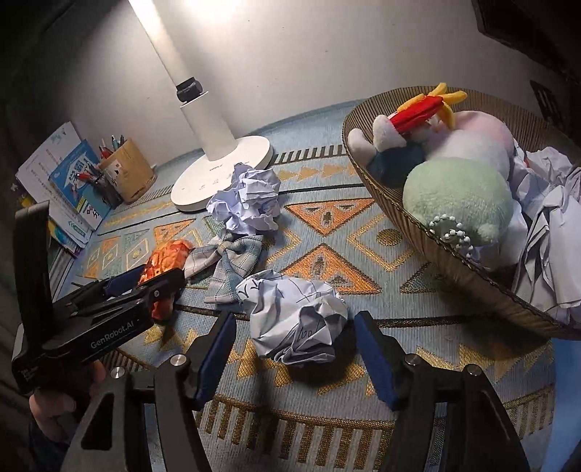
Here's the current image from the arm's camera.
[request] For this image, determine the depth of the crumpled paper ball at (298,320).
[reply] 3.9 inches
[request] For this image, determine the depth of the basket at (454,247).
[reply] 2.4 inches
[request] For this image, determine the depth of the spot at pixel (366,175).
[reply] 3.5 inches
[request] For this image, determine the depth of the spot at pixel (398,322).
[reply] 4.6 inches
